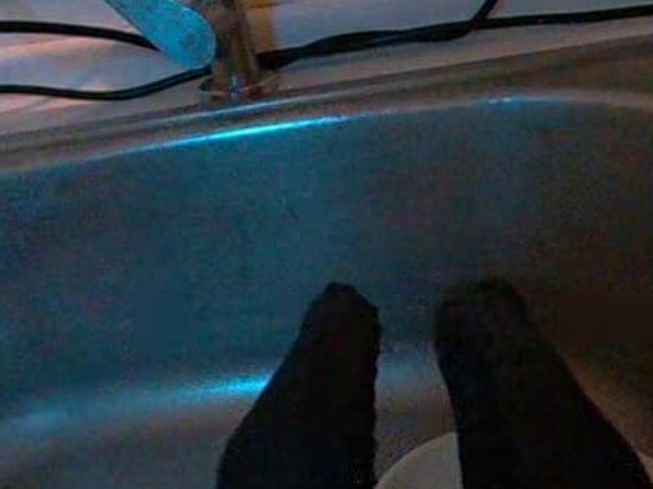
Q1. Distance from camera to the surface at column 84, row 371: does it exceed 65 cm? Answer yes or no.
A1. No.

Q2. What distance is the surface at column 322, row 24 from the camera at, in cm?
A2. 37.1 cm.

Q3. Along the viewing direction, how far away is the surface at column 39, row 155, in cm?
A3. 32.5 cm.

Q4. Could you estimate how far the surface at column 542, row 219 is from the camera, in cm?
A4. 29.2 cm.

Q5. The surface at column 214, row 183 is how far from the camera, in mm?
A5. 319 mm.

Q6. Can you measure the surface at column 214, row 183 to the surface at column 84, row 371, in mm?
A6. 145 mm.

